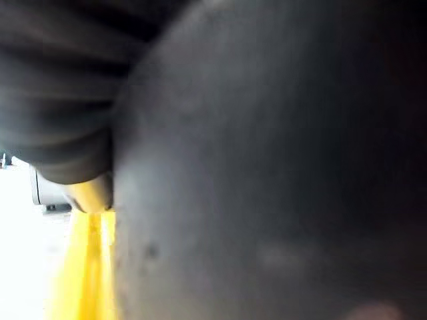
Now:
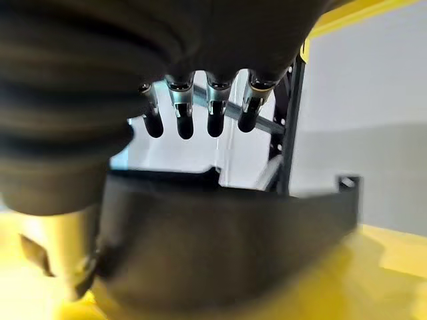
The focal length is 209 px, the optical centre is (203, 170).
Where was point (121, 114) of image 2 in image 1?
on the gripper
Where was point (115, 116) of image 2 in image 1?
on the gripper
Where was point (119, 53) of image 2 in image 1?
on the gripper
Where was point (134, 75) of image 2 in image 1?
on the gripper
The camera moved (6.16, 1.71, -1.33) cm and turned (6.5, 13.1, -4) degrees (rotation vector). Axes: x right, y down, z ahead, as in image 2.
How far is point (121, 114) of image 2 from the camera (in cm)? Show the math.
In image 1: it moves with the camera, so can't triangulate
Estimated depth ≈ 6.5 cm
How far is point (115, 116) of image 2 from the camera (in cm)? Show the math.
In image 1: it moves with the camera, so can't triangulate
Estimated depth ≈ 6.4 cm
